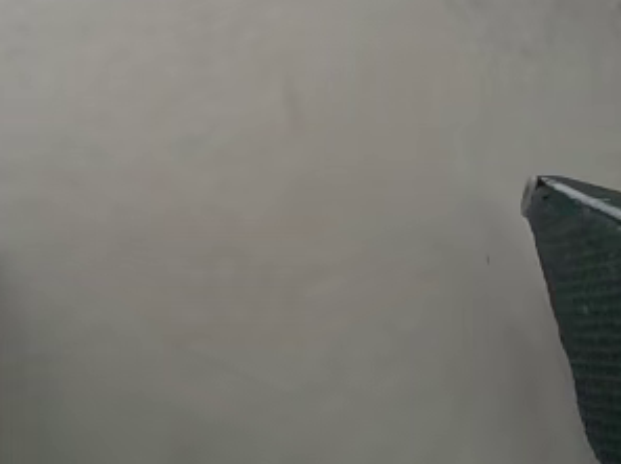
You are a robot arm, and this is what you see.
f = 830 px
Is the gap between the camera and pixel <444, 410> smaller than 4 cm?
Nope.
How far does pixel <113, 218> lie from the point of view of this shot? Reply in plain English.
That's 10.4 cm.
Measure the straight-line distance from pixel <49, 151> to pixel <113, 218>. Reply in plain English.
Somewhere around 1.4 cm.
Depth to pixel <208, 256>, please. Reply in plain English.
About 10.3 cm.
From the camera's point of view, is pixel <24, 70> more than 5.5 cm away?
Yep.
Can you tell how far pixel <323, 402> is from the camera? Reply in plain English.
About 9.5 cm.
